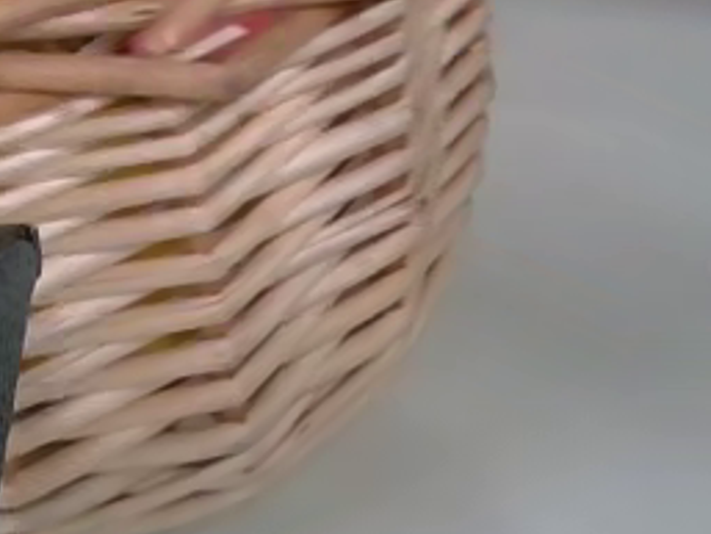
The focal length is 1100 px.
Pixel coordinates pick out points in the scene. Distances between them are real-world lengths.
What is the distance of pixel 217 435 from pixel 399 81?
63 mm

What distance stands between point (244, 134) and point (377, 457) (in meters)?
0.08

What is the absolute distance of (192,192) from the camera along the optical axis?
0.14 m

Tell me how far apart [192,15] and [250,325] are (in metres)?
0.05

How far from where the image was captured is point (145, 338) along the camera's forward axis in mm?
155

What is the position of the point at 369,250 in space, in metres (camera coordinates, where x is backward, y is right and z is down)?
(-0.175, 0.002, -0.003)

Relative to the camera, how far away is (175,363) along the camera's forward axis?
0.525ft

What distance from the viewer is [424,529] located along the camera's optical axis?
0.19 metres

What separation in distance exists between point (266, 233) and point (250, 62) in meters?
0.03

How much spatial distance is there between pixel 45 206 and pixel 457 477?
3.91 inches

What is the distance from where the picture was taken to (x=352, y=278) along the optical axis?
17.5cm

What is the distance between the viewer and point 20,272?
98 mm

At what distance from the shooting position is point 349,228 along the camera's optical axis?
0.17 meters

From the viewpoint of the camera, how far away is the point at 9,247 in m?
0.10

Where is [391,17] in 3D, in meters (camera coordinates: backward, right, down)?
(-0.151, 0.005, -0.035)

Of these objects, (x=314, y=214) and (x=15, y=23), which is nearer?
(x=15, y=23)

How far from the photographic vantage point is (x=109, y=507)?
176mm

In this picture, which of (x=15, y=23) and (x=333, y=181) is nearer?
(x=15, y=23)

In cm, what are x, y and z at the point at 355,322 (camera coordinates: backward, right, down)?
(-18.3, 0.0, 0.9)

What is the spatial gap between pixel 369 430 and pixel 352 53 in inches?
3.25
